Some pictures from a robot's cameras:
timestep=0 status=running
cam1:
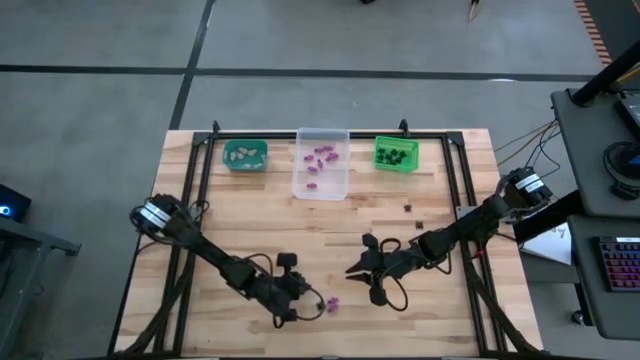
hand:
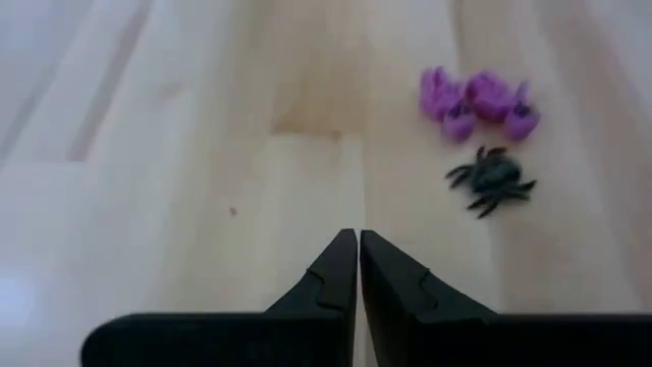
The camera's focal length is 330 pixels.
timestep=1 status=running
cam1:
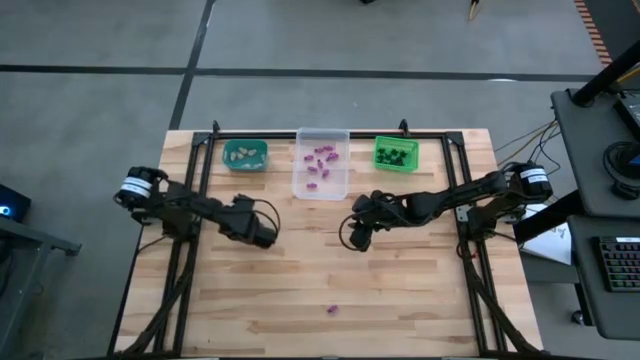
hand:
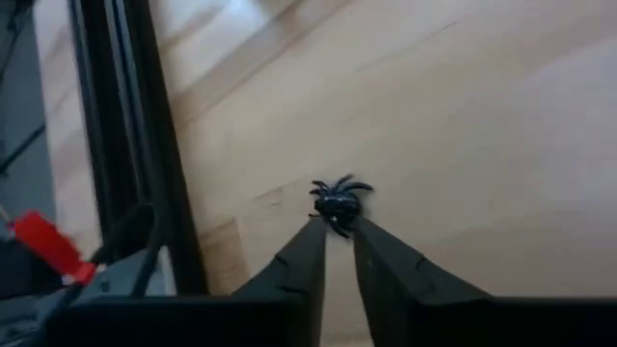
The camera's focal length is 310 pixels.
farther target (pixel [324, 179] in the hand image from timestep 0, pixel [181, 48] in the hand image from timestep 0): Pixel [181, 48] in the hand image from timestep 0
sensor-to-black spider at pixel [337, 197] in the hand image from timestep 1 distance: 13.9 cm
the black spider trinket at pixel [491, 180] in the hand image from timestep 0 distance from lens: 12.9 cm
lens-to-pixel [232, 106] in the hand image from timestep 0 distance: 16.1 cm
